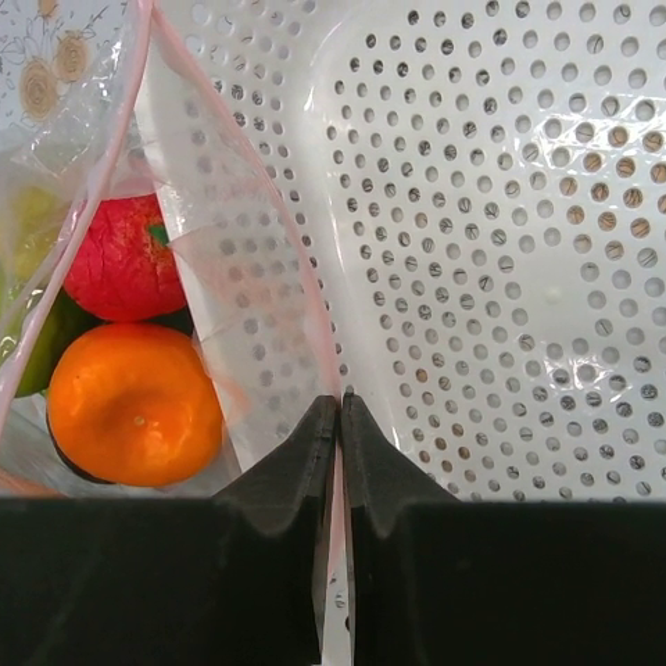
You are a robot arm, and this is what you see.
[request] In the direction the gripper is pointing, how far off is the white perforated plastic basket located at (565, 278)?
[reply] 3.3 inches along the approach axis.
